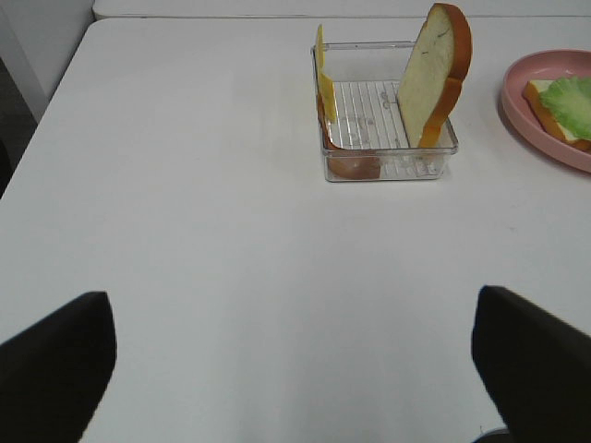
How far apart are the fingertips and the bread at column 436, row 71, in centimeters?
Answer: 39.0 cm
